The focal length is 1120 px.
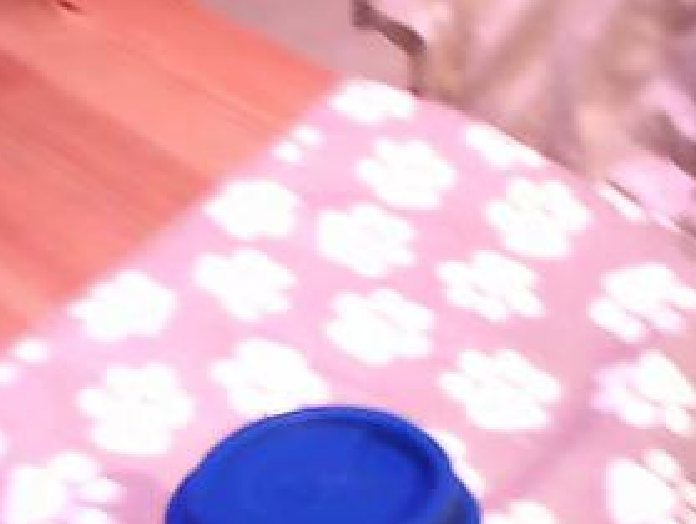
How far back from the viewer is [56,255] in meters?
0.383

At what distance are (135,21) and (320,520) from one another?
417mm

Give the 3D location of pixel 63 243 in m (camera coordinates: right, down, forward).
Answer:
(-0.099, -0.007, 0.387)

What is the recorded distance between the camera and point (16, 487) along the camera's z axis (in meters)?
0.307

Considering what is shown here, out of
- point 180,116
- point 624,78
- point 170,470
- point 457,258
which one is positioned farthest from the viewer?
point 624,78

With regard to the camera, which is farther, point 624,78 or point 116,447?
point 624,78

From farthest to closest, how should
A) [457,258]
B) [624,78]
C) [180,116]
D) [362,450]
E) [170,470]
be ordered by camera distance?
[624,78] > [180,116] > [457,258] > [170,470] > [362,450]

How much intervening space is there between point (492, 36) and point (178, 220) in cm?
25.9

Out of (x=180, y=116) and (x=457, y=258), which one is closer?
(x=457, y=258)

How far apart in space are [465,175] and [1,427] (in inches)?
7.50

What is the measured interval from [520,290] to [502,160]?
6.1 centimetres

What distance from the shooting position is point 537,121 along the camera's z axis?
60.0 cm

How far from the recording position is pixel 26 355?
0.344 metres

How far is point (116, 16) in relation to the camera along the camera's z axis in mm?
498

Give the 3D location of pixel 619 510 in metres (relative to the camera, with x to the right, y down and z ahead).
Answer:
(0.073, 0.067, 0.306)

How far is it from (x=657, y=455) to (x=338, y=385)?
94 mm

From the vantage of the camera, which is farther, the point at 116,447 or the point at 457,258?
the point at 457,258

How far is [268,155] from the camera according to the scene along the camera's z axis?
0.423 metres

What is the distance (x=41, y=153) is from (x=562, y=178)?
19.3cm

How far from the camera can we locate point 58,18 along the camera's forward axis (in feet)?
1.628

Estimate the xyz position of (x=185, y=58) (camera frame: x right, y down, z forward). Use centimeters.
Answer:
(-6.8, -8.5, 47.7)

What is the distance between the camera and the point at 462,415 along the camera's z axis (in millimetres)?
337

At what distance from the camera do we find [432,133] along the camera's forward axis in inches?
17.05
